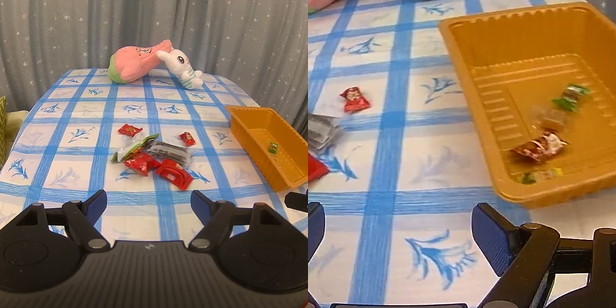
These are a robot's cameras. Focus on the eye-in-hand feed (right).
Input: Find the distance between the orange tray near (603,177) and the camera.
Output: 233 mm
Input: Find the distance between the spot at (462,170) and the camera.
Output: 326 mm
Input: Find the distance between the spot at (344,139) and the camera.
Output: 361 mm
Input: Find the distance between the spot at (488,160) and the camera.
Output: 249 mm
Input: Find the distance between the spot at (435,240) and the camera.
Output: 278 mm
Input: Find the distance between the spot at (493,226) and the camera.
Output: 110 mm
